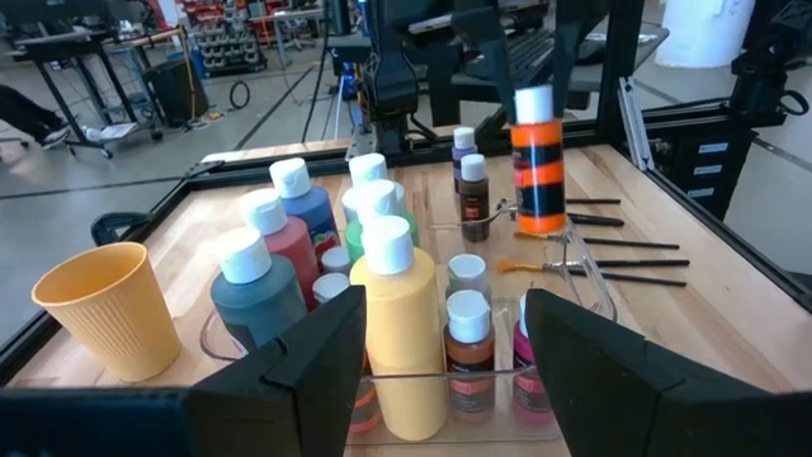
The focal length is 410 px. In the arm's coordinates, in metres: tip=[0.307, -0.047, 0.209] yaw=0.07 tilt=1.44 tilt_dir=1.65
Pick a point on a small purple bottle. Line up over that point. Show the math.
Small purple bottle: pixel (306, 198)
Going straight down, the gripper lands: below the picture
Offset right in the picture ≈ -0.096 m
Offset up in the picture ≈ 0.206 m
Picture right, in the arm's axes = (cos(yaw), sin(yaw)) = (cos(0.07), sin(0.07)) = (0.998, 0.070)
Picture up, in the arm's axes = (-sin(yaw), cos(yaw)) = (-0.070, 0.998)
Move = offset right * picture right + offset up * picture up = -0.096 * (0.998, 0.070) + 0.206 * (-0.070, 0.998) = (-0.110, 0.199) m
Goal = tip + move = (0.307, -0.047) + (-0.110, 0.199) = (0.197, 0.152) m
Distance to move = sqrt((-0.110)^2 + 0.199^2) = 0.227 m
Lined up to begin with (within 0.02 m)? 0.227 >= 0.02, so no
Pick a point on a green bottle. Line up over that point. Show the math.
Green bottle: pixel (376, 194)
Going straight down, the gripper lands: below the picture
Offset right in the picture ≈ -0.034 m
Offset up in the picture ≈ 0.153 m
Picture right, in the arm's axes = (cos(yaw), sin(yaw)) = (cos(0.07), sin(0.07)) = (0.998, 0.070)
Picture up, in the arm's axes = (-sin(yaw), cos(yaw)) = (-0.070, 0.998)
Move = offset right * picture right + offset up * picture up = -0.034 * (0.998, 0.070) + 0.153 * (-0.070, 0.998) = (-0.045, 0.150) m
Goal = tip + move = (0.307, -0.047) + (-0.045, 0.150) = (0.262, 0.103) m
Distance to move = sqrt((-0.045)^2 + 0.150^2) = 0.157 m
Lined up to begin with (within 0.02 m)? 0.157 >= 0.02, so no
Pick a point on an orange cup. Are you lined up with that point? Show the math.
Orange cup: pixel (119, 292)
Going straight down, the gripper lands: below the picture
Offset right in the picture ≈ -0.245 m
Offset up in the picture ≈ 0.170 m
Picture right, in the arm's axes = (cos(yaw), sin(yaw)) = (cos(0.07), sin(0.07)) = (0.998, 0.070)
Picture up, in the arm's axes = (-sin(yaw), cos(yaw)) = (-0.070, 0.998)
Move = offset right * picture right + offset up * picture up = -0.245 * (0.998, 0.070) + 0.170 * (-0.070, 0.998) = (-0.256, 0.153) m
Goal = tip + move = (0.307, -0.047) + (-0.256, 0.153) = (0.051, 0.106) m
Distance to move = sqrt((-0.256)^2 + 0.153^2) = 0.298 m
Lined up (within 0.02 m)? 0.298 >= 0.02, so no
